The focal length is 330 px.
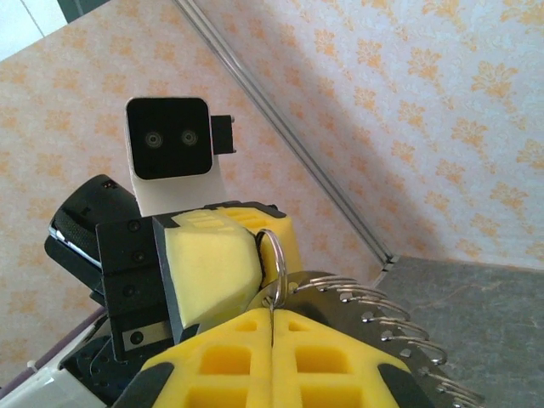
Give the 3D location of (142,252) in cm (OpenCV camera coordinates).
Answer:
(-6.3, 2.4, 15.7)

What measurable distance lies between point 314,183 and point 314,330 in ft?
2.706

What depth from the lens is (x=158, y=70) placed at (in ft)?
2.539

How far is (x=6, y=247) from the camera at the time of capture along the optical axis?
0.654m

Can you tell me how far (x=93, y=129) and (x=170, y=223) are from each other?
0.711m

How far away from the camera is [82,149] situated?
71.0 cm

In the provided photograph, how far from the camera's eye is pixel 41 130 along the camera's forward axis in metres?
0.687

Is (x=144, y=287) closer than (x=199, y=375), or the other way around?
(x=199, y=375)

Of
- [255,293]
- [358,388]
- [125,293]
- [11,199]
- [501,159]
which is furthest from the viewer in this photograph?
[11,199]

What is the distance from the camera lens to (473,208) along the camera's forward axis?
59.2 centimetres

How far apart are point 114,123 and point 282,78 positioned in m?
0.389

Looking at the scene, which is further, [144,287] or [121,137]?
[121,137]

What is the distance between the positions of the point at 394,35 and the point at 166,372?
529 millimetres

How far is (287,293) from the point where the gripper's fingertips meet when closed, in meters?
0.010

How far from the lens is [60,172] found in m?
0.694

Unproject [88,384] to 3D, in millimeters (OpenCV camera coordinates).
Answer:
(-146, 143, 257)

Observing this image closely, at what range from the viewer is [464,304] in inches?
24.02

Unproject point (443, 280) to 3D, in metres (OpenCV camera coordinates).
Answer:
(0.355, 0.167, 0.698)

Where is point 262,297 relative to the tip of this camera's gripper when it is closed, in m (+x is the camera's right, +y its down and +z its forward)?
(-0.004, -0.006, 0.007)

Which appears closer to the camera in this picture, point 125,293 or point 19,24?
point 125,293

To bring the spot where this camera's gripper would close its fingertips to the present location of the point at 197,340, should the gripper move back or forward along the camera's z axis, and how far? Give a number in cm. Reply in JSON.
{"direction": "back", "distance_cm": 2.0}

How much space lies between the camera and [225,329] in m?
0.078

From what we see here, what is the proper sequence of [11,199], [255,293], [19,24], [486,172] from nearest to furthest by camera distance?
[255,293], [486,172], [11,199], [19,24]

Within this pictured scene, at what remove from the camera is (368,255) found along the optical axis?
93.7 centimetres

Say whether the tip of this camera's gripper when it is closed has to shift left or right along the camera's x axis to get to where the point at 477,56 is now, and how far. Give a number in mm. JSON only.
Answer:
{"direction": "right", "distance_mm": 252}

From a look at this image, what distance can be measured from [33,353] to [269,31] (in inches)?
31.55

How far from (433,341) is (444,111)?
1.305ft
